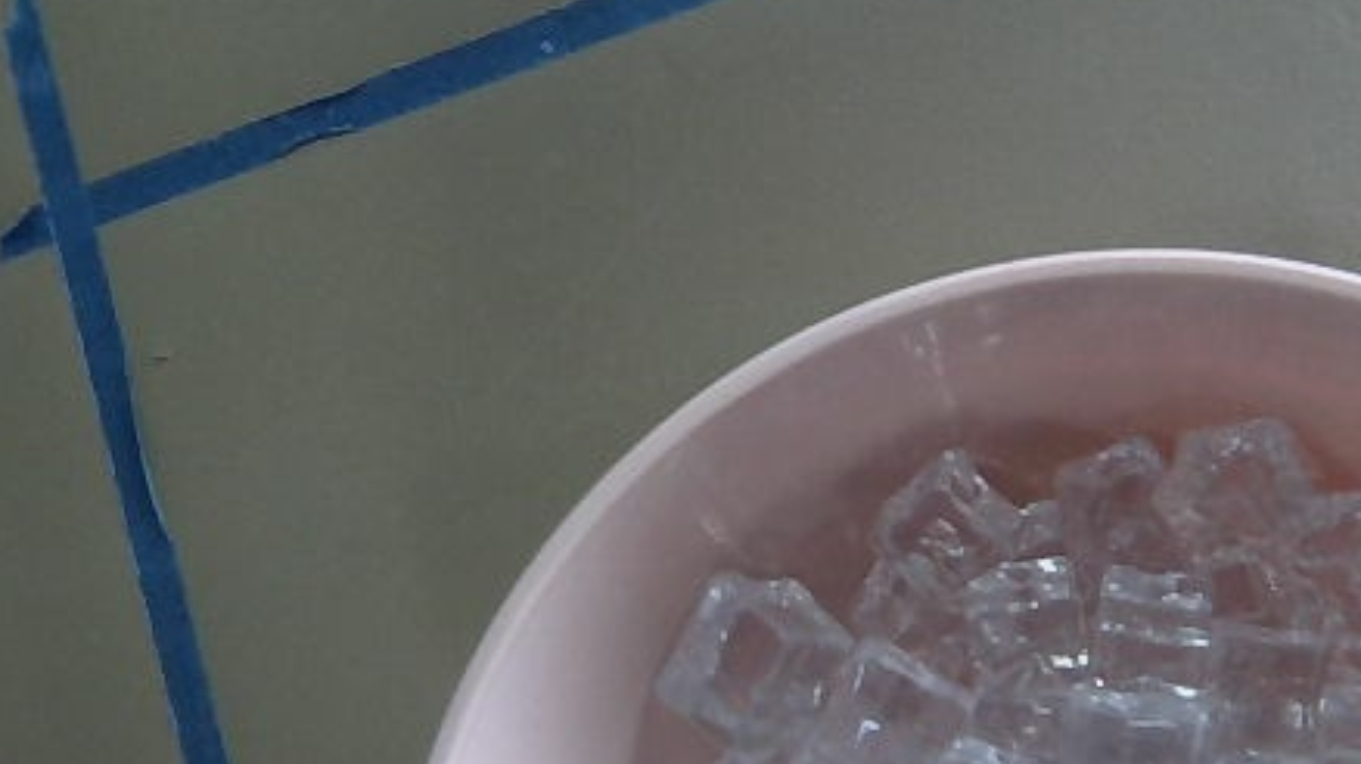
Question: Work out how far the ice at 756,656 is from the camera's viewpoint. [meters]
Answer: About 0.247m.

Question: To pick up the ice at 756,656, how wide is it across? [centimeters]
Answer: About 2.6cm.

